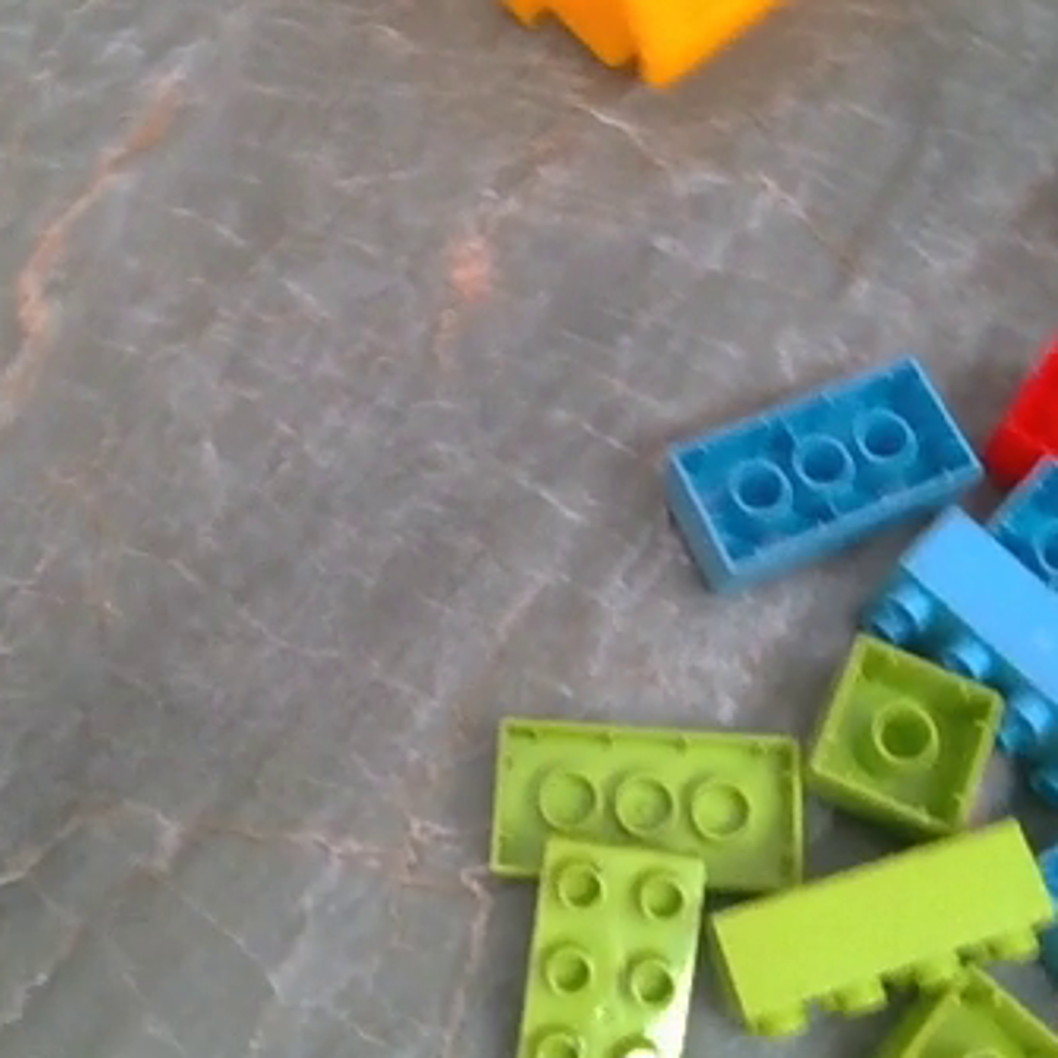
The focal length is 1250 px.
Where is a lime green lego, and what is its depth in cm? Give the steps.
Position in the image: (617, 907)
Edges: (526, 1006), (683, 1026)
Span in pixels = √((683 - 526)² + (1026 - 1006)²) = 158 px
Actual span ≈ 3.0 cm
Distance = focal length × actual span / span in pixels = 1250 × 3.0 / 158 = 23.7 cm
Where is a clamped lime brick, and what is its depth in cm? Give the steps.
Position in the image: (904, 734)
Edges: (829, 710), (980, 775)
Span in pixels = √((980 - 829)² + (775 - 710)²) = 164 px
Actual span ≈ 3.3 cm
Distance = focal length × actual span / span in pixels = 1250 × 3.3 / 164 = 25.2 cm
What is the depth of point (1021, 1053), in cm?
23.8
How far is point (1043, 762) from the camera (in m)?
0.266
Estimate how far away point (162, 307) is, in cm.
32.0
